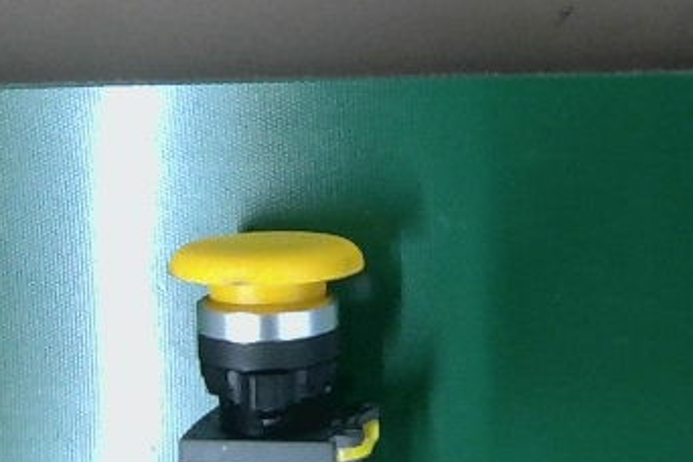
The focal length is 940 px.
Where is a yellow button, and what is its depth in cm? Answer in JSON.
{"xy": [258, 272], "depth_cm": 18.6}
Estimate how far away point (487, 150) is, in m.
0.21
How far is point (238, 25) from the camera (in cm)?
27.9
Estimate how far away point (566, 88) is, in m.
0.20
